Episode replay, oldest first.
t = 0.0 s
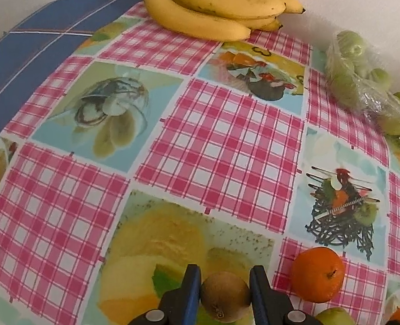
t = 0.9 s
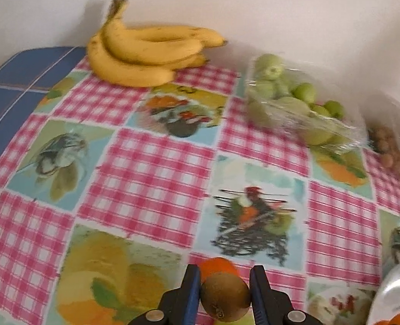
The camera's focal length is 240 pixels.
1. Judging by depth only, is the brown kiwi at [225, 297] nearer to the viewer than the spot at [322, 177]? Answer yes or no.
Yes.
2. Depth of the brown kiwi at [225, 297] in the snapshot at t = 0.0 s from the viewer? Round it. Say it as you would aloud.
Nine centimetres.
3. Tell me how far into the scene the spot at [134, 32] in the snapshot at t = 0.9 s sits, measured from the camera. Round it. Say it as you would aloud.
Thirty-two centimetres.
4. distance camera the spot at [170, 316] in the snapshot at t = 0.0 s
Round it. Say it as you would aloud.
Seven centimetres.
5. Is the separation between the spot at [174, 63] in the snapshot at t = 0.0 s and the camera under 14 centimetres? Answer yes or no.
No.
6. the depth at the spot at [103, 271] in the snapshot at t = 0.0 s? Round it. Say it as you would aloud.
Fourteen centimetres.
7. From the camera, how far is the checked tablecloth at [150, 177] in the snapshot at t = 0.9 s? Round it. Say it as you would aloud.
Twenty-five centimetres.
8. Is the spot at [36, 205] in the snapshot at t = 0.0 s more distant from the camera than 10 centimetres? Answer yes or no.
Yes.
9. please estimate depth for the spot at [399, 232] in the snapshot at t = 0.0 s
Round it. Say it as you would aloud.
Seventeen centimetres.
